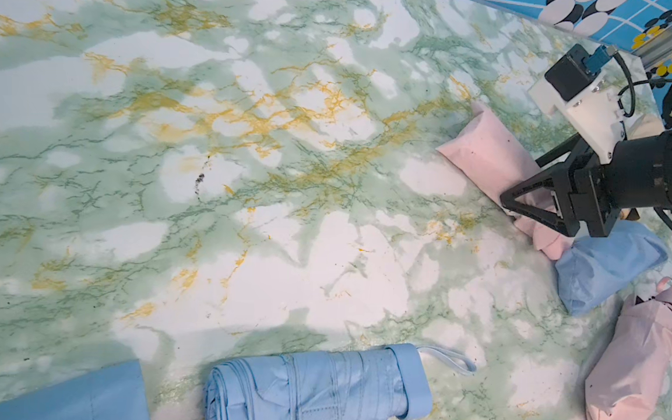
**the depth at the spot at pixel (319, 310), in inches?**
approximately 12.3 in

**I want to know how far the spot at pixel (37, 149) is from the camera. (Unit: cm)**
approximately 26.6 cm

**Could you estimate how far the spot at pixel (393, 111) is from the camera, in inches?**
approximately 16.4 in

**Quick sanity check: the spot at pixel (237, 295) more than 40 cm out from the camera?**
no

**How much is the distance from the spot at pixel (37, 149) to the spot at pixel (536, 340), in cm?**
approximately 46.4 cm

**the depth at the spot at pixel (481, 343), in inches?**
approximately 14.6 in

